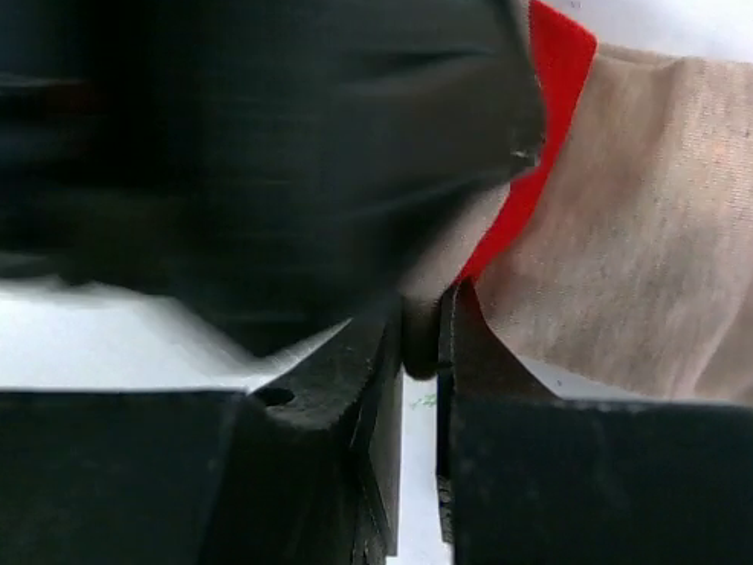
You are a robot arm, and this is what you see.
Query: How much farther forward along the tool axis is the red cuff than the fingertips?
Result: 3.4cm
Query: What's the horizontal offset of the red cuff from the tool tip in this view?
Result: 3.1cm right
